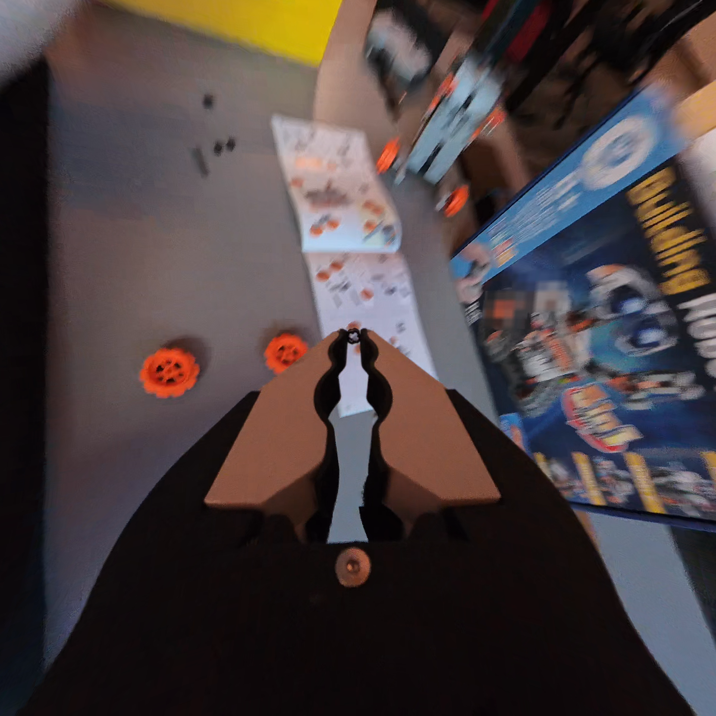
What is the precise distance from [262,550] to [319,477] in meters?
0.02

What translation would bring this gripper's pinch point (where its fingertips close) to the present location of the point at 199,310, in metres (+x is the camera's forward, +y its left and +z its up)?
(0.121, 0.143, 0.030)

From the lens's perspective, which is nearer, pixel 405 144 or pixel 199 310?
pixel 199 310

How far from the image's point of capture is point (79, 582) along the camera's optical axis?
0.20m

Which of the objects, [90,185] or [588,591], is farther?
[90,185]

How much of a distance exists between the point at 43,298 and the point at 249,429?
0.26 m

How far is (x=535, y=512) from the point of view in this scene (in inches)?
2.43

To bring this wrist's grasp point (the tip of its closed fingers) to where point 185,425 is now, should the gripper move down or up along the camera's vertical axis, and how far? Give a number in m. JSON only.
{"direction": "down", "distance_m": 0.068}

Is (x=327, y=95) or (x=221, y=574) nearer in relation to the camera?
(x=221, y=574)

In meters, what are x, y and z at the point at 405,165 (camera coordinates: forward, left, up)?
(0.400, -0.063, 0.256)

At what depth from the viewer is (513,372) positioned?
0.34 metres

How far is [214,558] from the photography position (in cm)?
5.1

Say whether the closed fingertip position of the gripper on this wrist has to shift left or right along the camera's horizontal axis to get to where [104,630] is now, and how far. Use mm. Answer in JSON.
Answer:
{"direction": "left", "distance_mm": 37}

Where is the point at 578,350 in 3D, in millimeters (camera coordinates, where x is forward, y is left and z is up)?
(278, -204, 7)

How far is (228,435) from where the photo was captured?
8.0 centimetres

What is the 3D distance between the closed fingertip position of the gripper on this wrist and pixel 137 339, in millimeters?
205

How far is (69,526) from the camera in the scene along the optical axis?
0.20 metres

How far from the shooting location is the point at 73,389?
0.22 metres

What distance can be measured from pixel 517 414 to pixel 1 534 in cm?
43.0

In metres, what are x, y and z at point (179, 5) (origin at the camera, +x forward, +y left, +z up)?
(0.336, 0.199, 0.394)

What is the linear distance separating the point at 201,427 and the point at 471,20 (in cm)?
346.2

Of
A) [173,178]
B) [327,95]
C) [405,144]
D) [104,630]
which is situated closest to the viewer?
[104,630]

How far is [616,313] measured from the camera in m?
0.25

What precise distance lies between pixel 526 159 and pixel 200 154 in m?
2.42

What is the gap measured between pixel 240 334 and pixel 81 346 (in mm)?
116

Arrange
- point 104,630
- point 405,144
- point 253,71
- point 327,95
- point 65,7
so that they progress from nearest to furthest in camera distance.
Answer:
point 104,630
point 65,7
point 253,71
point 327,95
point 405,144

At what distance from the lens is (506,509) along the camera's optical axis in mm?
62
